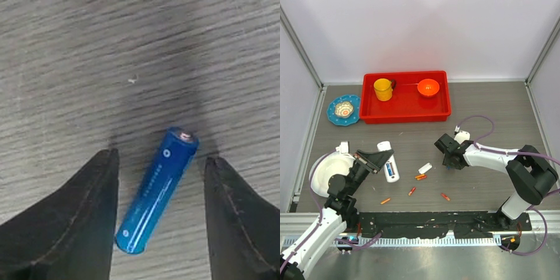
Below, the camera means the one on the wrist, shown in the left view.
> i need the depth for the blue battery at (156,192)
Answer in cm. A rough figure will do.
15
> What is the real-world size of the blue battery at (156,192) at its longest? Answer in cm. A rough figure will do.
4
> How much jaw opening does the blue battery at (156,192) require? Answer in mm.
10
